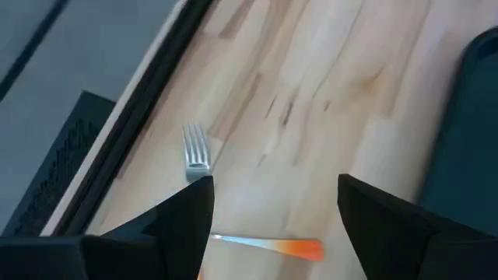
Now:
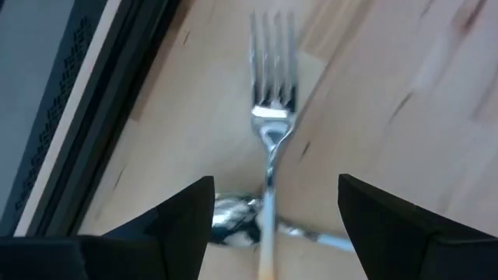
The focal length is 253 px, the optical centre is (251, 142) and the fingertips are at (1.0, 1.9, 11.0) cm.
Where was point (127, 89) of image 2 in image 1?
[116, 162]
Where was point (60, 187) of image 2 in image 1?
[69, 220]
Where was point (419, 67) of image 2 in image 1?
[267, 142]
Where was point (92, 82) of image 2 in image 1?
[99, 155]
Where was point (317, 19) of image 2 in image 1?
[217, 121]
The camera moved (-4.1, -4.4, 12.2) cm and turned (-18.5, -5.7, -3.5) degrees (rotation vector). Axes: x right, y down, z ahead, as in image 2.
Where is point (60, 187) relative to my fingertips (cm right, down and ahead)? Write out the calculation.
In image 1: (69, 220)
Lens distortion: small
Without the rotation = (69, 220) rotated by (18.5, 5.7, 3.5) degrees = (109, 125)
Shift in y = 125 - 187 = -62 px
Pixels from centre = 125 - 142 = -17 px
Depth = (focal length × move down - pixels from centre × move ahead) / shift = (253 × (-4.4) - (-17) × 12.2) / (-62) = (-1113.2 - (-207.4)) / (-62) = -905.8 / (-62) = 14.6 cm
Right of the camera ≈ -11.2 cm
Down from the camera ≈ 2.6 cm
From the fingertips = (right, down, depth) - fingertips = (-11.2, 2.6, 14.6) - (1.0, 1.9, 11.0) = (-12.2, 0.7, 3.6) cm
If I closed now, would that point be between the fingertips? no
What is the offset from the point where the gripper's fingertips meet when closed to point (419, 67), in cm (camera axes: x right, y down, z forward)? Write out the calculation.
In image 1: (267, 142)
Lens distortion: small
Without the rotation = (267, 142) rotated by (18.5, 5.7, 3.5) degrees = (297, 59)
Shift in x = 297 - 419 = -122 px
Pixels from centre = 297 - 251 = 46 px
Depth = (focal length × move right - pixels from centre × move ahead) / shift = (253 × (-4.1) - 46 × 12.2) / (-122) = (-1037.3 - 561.2) / (-122) = -1598.5 / (-122) = 13.1 cm
Right of the camera ≈ 8.8 cm
Down from the camera ≈ -4.0 cm
From the fingertips = (right, down, depth) - fingertips = (8.8, -4.0, 13.1) - (1.0, 1.9, 11.0) = (7.8, -5.9, 2.1) cm
If I closed now, would that point be between the fingertips? no
